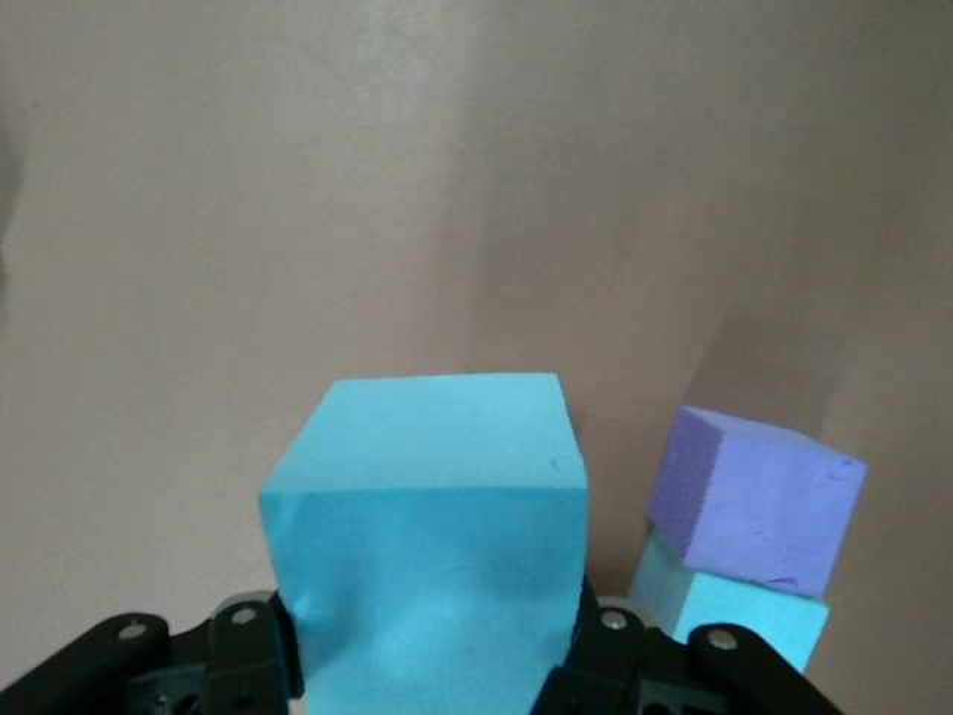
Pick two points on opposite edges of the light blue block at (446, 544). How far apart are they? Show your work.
True size ≈ 6.0 cm
Opposite edges: (268, 544), (584, 544)
Size in the image = 584 - 268 = 316 px
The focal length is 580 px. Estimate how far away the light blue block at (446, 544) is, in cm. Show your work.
Depth = focal length · true size / size in the image = 580 · 6.0 / 316 = 11.0 cm
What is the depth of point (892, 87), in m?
0.264
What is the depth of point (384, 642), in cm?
11.6
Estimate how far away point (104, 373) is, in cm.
26.7
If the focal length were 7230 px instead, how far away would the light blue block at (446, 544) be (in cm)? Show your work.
Depth = focal length · true size / size in the image = 7230 · 6.0 / 316 = 137.3 cm
